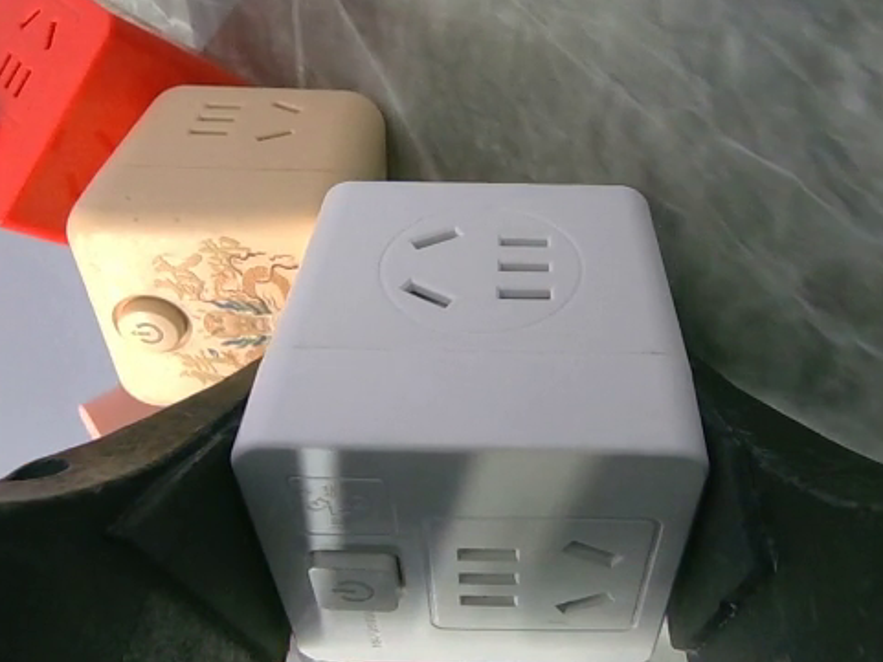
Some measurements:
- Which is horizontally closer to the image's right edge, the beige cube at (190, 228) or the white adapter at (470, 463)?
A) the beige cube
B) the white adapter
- B
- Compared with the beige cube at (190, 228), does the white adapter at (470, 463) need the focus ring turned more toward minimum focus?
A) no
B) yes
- B
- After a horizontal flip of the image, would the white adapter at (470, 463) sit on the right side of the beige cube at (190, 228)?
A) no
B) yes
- A
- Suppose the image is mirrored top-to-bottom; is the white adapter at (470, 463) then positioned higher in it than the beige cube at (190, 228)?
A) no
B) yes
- B
